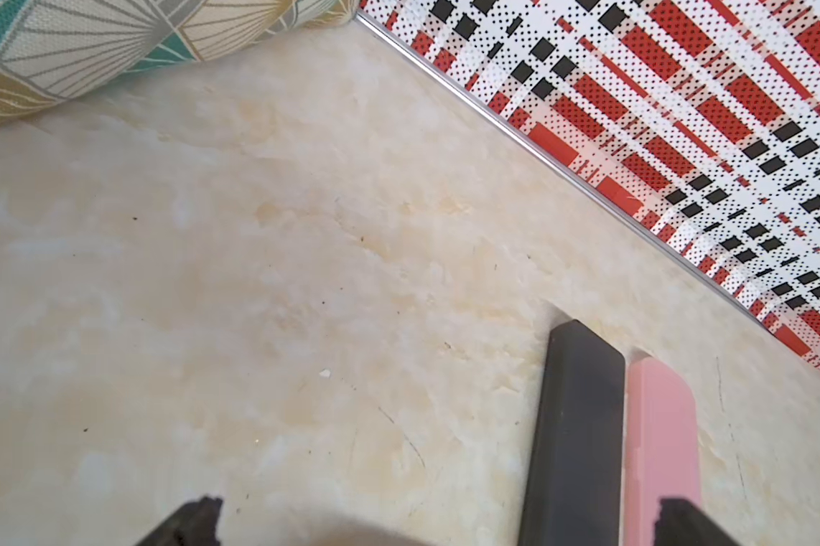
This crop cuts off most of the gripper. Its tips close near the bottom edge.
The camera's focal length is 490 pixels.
> What is the current distance between the fingertips and the black case near (571, 512)? No need to be exact. Use a full sentence.
The distance from the fingertips to the black case near (571, 512) is 27 cm.
> Does the end effector have to travel left to line up with the pink case near (663, 422)?
nope
> Along the approach vector, what's the offset from the TCP to the pink case near (663, 422)? No need to be exact. Use a full sentence.
The forward offset of the pink case near (663, 422) from the gripper's fingertips along the gripper's pointing direction is 26 cm.
